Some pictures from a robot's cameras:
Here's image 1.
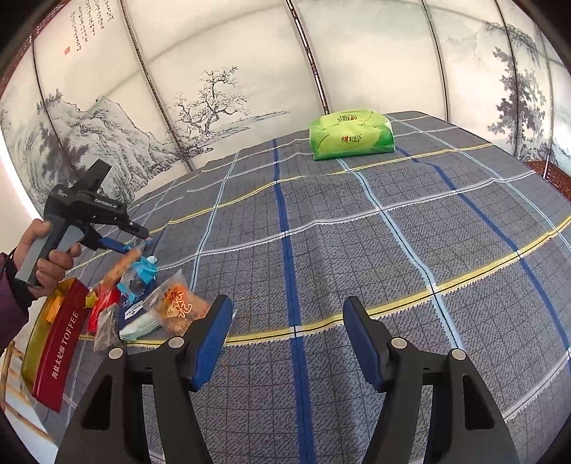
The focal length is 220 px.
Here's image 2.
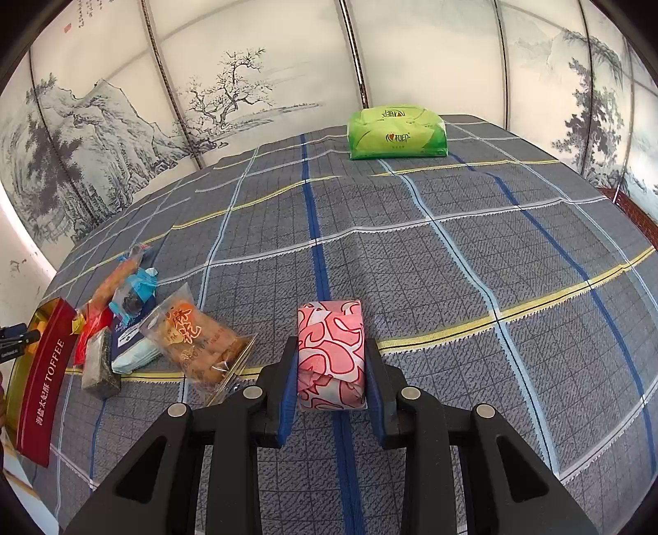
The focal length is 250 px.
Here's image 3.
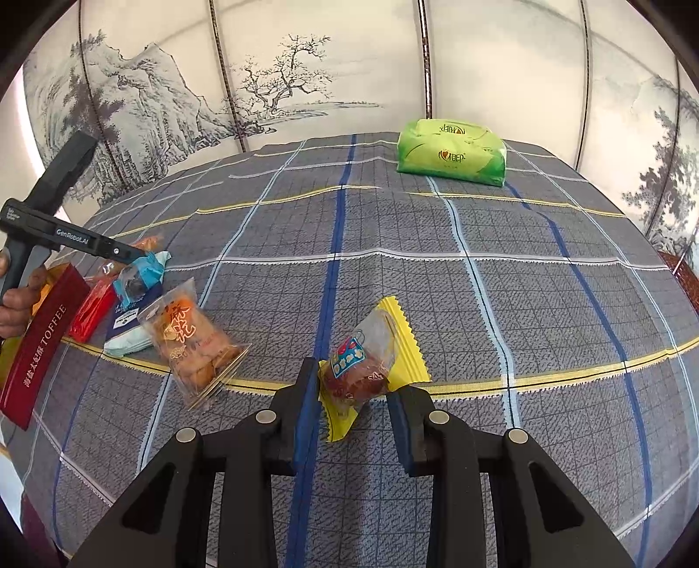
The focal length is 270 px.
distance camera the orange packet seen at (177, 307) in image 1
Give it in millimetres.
Approximately 161 millimeters.
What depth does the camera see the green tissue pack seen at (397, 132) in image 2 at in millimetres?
Estimated at 282 millimeters.
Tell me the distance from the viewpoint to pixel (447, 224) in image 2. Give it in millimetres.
Close to 199 millimeters.
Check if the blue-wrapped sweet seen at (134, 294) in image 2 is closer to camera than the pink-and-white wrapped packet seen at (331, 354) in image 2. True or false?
false
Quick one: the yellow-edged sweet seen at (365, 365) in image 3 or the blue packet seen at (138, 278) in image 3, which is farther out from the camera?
The blue packet is more distant.
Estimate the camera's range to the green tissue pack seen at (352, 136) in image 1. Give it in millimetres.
It's roughly 300 millimeters from the lens.
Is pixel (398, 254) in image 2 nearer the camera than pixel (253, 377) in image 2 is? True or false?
false
